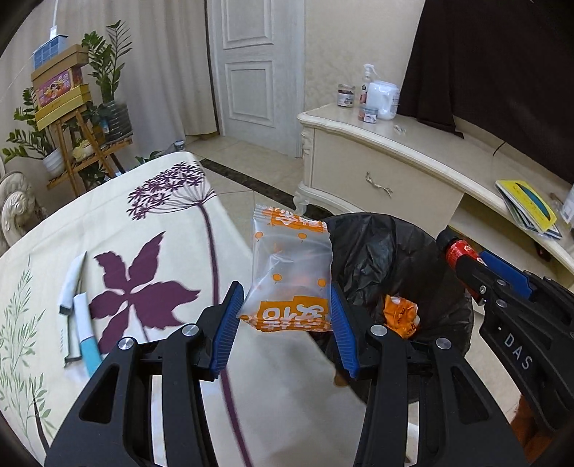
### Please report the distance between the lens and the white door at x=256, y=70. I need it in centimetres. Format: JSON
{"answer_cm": 128.8}

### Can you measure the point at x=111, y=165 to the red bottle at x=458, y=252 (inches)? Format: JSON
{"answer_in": 52.8}

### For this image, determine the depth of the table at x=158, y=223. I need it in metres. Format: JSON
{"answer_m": 0.209}

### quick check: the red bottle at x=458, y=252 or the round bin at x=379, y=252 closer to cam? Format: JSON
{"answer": "red bottle"}

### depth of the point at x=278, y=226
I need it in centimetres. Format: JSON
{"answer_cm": 12.6}

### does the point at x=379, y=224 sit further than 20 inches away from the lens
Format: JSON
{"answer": false}

